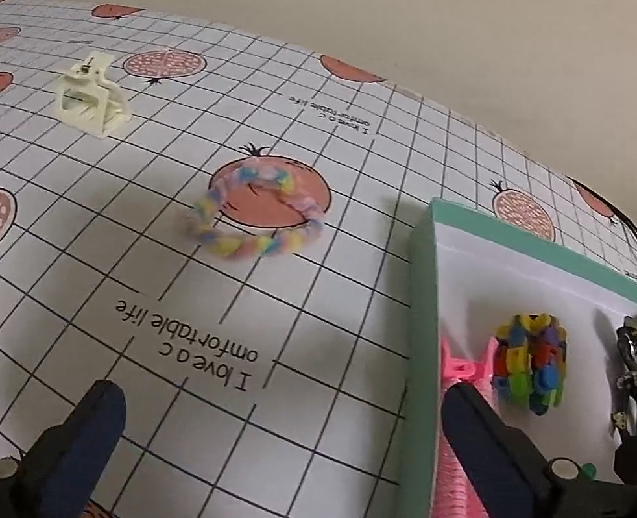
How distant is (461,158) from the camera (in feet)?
1.025

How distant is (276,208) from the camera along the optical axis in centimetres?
22.0

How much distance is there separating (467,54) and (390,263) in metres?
0.285

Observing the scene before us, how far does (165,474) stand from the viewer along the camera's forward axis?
0.405ft

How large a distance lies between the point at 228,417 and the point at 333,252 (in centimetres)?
10.2

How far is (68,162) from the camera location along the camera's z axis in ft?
0.666

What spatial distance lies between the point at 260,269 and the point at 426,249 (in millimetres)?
83

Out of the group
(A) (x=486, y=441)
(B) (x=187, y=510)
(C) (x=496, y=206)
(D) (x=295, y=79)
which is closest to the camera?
(A) (x=486, y=441)

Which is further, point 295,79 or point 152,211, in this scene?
point 295,79

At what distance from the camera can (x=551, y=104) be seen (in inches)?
14.21

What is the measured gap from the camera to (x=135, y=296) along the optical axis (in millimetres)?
165

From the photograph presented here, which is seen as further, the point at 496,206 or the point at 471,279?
the point at 496,206

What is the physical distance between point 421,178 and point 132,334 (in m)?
0.215

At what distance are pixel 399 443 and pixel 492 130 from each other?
0.328 meters

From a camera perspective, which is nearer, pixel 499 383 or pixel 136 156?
pixel 499 383

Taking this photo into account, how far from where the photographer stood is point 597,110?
0.342 meters

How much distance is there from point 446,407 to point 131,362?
12.0 centimetres

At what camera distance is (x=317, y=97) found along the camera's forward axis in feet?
1.023

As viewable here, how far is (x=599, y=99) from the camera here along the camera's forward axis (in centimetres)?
33.3

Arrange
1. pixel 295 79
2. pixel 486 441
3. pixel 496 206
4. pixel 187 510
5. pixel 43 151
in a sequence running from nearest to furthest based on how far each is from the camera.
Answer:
1. pixel 486 441
2. pixel 187 510
3. pixel 43 151
4. pixel 496 206
5. pixel 295 79

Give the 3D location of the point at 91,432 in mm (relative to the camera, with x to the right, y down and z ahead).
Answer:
(-52, 40, 75)

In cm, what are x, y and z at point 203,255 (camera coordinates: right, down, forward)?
(-5.6, -0.2, 18.8)

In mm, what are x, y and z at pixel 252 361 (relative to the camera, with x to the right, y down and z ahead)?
(-27, 43, 162)
